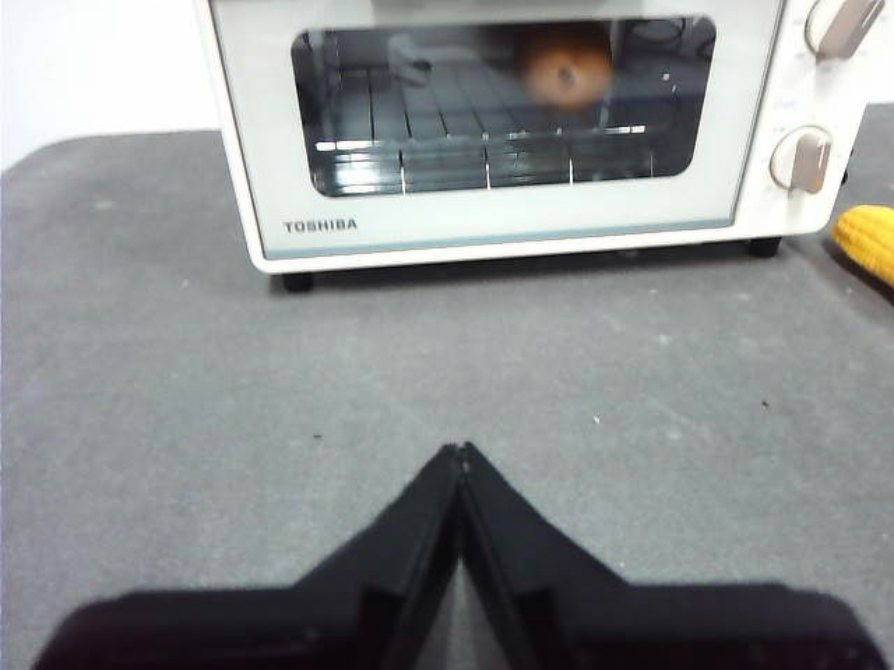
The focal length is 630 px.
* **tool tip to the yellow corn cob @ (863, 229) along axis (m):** 0.30
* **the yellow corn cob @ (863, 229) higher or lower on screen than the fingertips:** higher
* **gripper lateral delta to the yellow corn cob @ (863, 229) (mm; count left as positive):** -259
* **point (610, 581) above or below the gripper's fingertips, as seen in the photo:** below
